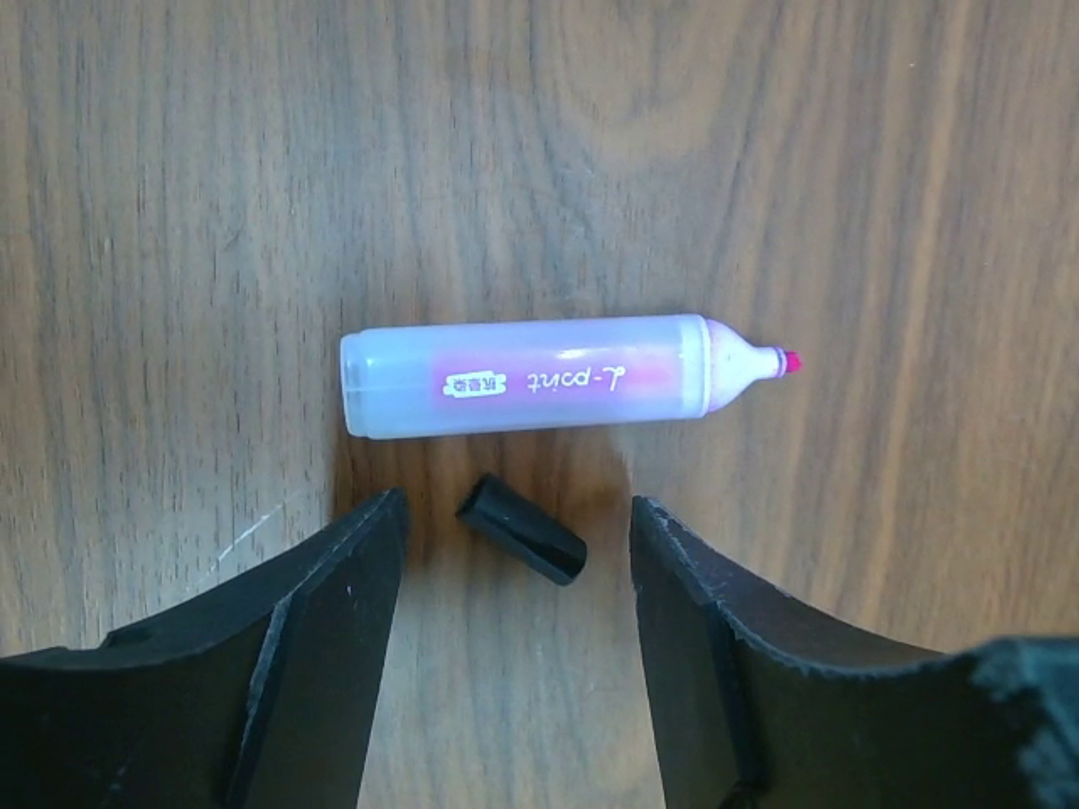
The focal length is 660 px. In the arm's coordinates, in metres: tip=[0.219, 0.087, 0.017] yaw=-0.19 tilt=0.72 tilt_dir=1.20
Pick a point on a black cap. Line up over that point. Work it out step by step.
Black cap: at (511, 521)
Where the gripper would land: (512, 515)
Error right in the image ~ -0.001 m
Error up in the image ~ -0.002 m
Image right, in the arm's axes = (cos(yaw), sin(yaw)) = (cos(-0.19), sin(-0.19)) = (0.982, -0.189)
Image up, in the arm's axes = (-sin(yaw), cos(yaw)) = (0.189, 0.982)
Move = error right * image right + error up * image up = -0.001 * (0.982, -0.189) + (-0.002) * (0.189, 0.982) = (-0.001, -0.002) m
Target = tip + move = (0.219, 0.087) + (-0.001, -0.002) = (0.218, 0.085) m
Distance to move = sqrt((-0.001)**2 + (-0.002)**2) = 0.002 m
Lined up before the move (within 0.02 m)? 0.002 < 0.02, so yes
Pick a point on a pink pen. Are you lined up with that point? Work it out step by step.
Pink pen: at (481, 378)
Where the gripper would land: (512, 515)
Error right in the image ~ -0.007 m
Error up in the image ~ 0.032 m
Image right, in the arm's axes = (cos(yaw), sin(yaw)) = (cos(-0.19), sin(-0.19)) = (0.982, -0.189)
Image up, in the arm's axes = (-sin(yaw), cos(yaw)) = (0.189, 0.982)
Move = error right * image right + error up * image up = -0.007 * (0.982, -0.189) + 0.032 * (0.189, 0.982) = (-0.001, 0.033) m
Target = tip + move = (0.219, 0.087) + (-0.001, 0.033) = (0.218, 0.120) m
Distance to move = sqrt((-0.001)**2 + 0.033**2) = 0.033 m
Lined up (within 0.02 m)? 0.033 >= 0.02, so no
